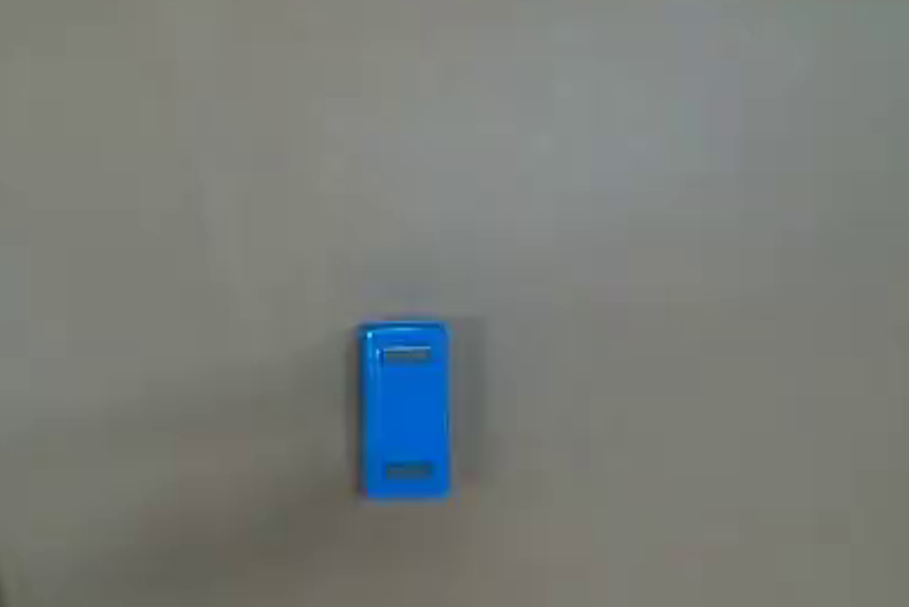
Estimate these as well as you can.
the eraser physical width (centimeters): 6
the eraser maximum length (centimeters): 11
